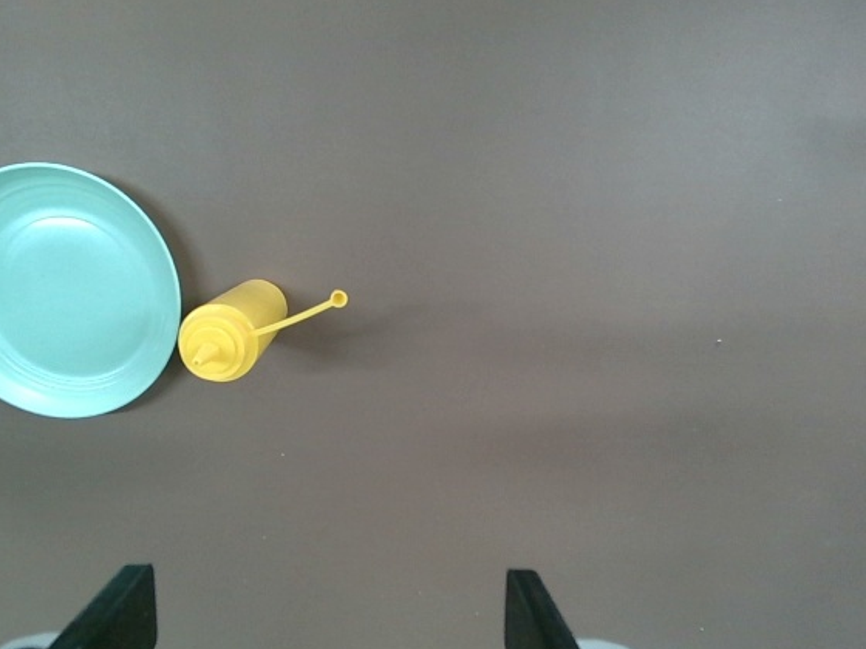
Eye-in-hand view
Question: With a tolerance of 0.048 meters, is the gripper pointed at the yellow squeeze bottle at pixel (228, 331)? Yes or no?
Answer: no

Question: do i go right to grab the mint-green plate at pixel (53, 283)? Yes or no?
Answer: no

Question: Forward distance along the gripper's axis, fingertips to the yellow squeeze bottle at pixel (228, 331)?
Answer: 18.9 centimeters

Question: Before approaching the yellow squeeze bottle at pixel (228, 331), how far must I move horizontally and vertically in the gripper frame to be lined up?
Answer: left by 7.2 centimeters, then up by 5.7 centimeters

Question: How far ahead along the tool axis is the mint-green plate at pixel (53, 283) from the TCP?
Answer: 33.0 centimeters

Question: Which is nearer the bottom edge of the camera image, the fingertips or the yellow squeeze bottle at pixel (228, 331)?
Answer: the fingertips

